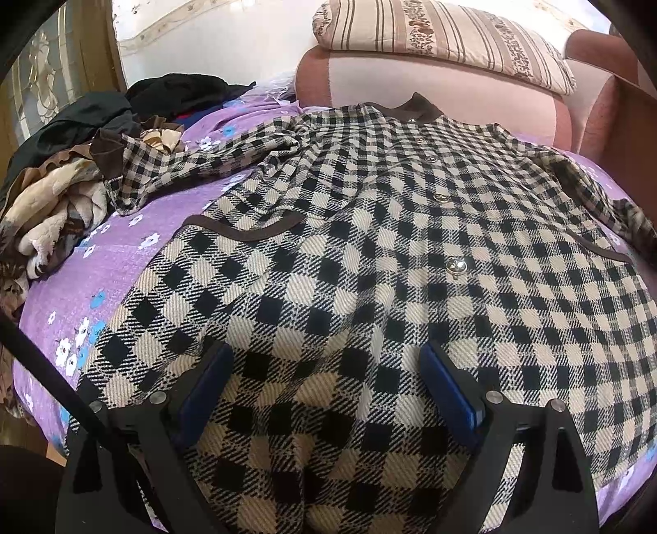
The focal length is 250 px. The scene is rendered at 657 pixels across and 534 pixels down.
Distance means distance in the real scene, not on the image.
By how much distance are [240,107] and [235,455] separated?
2.033ft

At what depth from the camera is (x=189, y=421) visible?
64mm

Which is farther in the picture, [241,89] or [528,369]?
[241,89]

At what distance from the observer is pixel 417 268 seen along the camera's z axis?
14.5cm

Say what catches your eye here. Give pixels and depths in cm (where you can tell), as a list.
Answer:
- purple bed sheet [122,255]: 19.8 cm
- checked coat [410,229]: 16.7 cm
- pink headboard [431,90]: 43.1 cm
- striped pillow [444,37]

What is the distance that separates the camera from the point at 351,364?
0.313 feet

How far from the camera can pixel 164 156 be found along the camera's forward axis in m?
0.329

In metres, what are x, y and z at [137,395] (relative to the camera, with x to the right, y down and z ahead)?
(-0.091, 0.058, 0.086)

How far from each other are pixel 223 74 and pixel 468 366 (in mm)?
1079

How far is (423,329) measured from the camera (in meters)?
0.116

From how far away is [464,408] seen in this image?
0.065 meters

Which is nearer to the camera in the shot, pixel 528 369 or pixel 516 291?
pixel 528 369

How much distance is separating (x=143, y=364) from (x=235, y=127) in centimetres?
48.5

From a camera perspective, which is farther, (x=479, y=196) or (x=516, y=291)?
(x=479, y=196)

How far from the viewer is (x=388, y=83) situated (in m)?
0.447

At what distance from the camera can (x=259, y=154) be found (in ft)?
0.917

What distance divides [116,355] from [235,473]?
0.083 meters

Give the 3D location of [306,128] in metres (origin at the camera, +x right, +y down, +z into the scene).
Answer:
(-0.030, -0.228, 0.346)
